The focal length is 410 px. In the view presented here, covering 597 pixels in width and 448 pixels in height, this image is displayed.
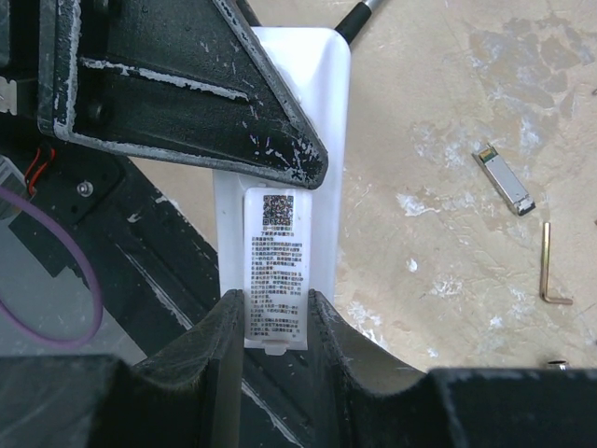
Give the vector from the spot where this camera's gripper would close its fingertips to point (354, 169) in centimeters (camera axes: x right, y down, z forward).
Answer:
(5.3, -7.2, 18.0)

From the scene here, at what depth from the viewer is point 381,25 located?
0.325 m

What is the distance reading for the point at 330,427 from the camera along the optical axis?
0.077 metres

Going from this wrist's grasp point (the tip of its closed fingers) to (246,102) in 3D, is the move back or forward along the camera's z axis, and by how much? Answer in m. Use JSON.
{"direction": "back", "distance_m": 0.024}

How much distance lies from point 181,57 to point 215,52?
0.034ft

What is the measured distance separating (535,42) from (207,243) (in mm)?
301

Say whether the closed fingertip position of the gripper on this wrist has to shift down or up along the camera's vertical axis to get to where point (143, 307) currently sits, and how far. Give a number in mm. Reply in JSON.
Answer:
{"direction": "down", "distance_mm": 44}

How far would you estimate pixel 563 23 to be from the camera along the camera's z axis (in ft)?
1.023

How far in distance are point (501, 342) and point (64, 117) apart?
32.7 centimetres

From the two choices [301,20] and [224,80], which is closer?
[224,80]

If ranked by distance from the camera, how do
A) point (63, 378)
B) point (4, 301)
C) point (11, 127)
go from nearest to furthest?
point (63, 378), point (11, 127), point (4, 301)

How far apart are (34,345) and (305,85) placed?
36.7 cm

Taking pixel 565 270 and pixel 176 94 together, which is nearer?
pixel 176 94

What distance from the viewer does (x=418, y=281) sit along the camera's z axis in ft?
1.060

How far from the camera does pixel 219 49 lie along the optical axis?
0.117 metres

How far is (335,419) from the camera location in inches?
2.81

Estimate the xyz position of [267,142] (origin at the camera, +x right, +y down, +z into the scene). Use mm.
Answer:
(-10, -26, 129)

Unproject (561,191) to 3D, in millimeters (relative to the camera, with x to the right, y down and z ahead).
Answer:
(199, -24, 312)

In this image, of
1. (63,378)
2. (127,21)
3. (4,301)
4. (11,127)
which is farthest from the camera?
(4,301)

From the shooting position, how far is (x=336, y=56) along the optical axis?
131 millimetres

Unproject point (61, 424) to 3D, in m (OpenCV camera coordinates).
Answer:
(-0.018, 0.015, 0.029)

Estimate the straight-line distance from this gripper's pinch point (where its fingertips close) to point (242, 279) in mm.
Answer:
15

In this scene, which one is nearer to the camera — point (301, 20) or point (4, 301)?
point (301, 20)

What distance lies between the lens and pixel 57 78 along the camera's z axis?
10.5 cm

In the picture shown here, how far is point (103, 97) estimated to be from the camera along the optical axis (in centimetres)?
11.8

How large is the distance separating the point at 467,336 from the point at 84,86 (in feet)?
1.020

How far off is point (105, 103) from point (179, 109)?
0.022 meters
